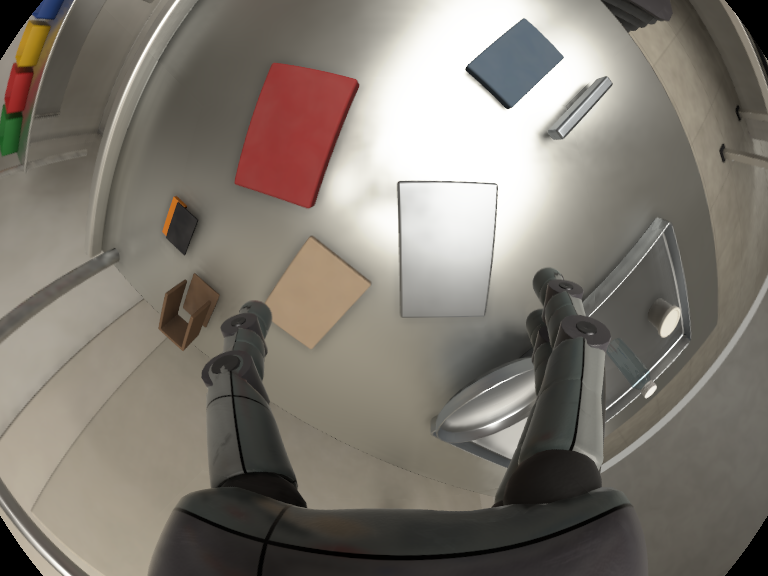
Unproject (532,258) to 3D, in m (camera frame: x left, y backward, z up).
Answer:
(-0.198, -0.321, 0.039)

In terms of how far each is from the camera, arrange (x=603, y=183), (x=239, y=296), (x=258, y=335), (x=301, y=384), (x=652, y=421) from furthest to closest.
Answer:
(x=652, y=421)
(x=301, y=384)
(x=239, y=296)
(x=603, y=183)
(x=258, y=335)

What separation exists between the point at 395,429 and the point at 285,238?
412mm

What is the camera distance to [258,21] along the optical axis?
19.8cm

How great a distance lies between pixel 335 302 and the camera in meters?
0.357

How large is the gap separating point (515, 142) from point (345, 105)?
19.9cm

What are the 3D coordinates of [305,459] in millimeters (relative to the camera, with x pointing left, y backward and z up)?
(254, -724, -556)

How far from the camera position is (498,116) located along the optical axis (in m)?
0.248

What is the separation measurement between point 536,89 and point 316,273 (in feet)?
1.207

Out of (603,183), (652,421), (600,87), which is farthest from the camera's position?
(652,421)

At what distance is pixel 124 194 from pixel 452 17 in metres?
0.584

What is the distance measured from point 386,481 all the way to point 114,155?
1.237m

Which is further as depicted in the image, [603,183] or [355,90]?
[603,183]

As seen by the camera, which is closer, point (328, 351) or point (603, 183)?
point (603, 183)

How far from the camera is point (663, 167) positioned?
22.9cm

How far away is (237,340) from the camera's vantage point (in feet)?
0.307

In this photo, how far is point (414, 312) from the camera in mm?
358

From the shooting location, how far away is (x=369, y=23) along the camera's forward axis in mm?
206

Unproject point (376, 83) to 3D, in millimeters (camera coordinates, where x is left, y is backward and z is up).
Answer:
(8, -243, 231)

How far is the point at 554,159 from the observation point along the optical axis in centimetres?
26.1

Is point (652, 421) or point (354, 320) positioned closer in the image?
point (354, 320)

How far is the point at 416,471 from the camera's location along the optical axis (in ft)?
1.884

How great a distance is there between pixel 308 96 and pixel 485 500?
1.720 meters
